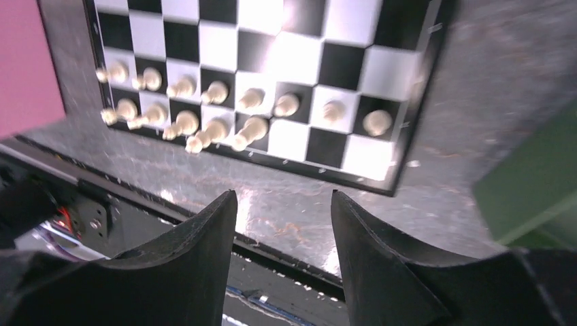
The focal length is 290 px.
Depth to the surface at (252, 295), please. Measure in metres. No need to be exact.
0.36 m.
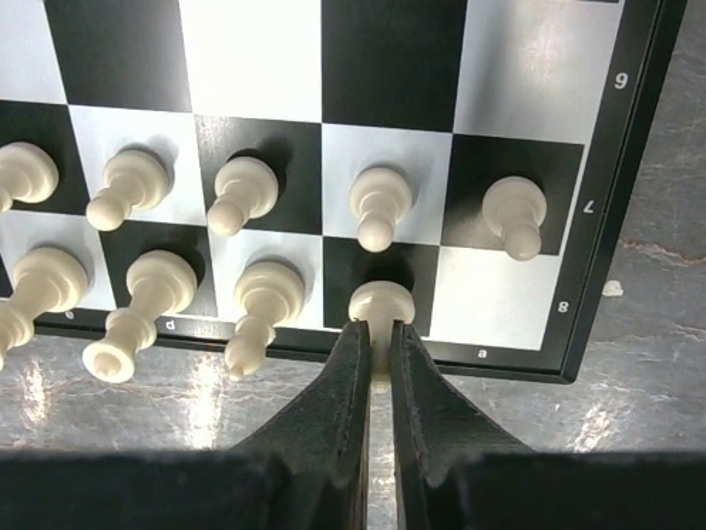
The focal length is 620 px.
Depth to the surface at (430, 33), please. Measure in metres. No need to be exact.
0.13 m.
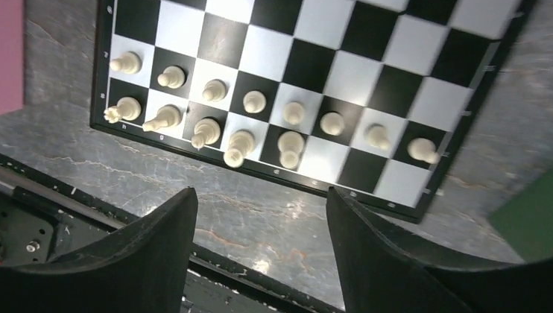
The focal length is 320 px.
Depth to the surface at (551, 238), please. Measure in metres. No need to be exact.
0.22 m.
